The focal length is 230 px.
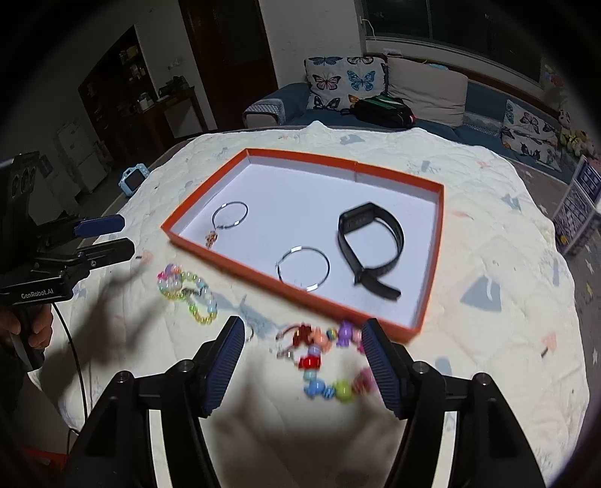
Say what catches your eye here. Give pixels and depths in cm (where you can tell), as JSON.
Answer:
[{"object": "pastel bead bracelet", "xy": [188, 297]}, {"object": "black wristband", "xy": [370, 248], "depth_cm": 22.2}, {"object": "plain bangle", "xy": [302, 268]}, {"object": "orange-rimmed tray", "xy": [428, 263]}, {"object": "colourful charm bracelet", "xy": [327, 360]}]

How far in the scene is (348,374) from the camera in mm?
154

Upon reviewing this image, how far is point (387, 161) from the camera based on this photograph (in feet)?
1.02

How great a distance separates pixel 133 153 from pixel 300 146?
3.14 metres

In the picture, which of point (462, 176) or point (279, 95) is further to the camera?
point (279, 95)

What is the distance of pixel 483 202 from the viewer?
0.762 ft

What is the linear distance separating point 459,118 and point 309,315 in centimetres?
182.4

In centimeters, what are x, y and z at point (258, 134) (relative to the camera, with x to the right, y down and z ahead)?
(-9.5, -27.8, 45.2)

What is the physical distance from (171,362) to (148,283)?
11.1 cm

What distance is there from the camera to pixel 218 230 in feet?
0.88

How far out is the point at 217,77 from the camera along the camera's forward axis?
1.72 metres

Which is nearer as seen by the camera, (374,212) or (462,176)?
(374,212)

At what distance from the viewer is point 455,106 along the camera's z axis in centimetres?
110.1

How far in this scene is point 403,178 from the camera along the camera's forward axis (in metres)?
0.25

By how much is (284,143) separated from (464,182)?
318mm

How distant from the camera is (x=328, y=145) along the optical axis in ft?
1.21

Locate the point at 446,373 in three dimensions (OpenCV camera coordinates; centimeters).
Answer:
(10.9, 8.6, 13.4)

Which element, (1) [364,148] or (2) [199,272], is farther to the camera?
(1) [364,148]
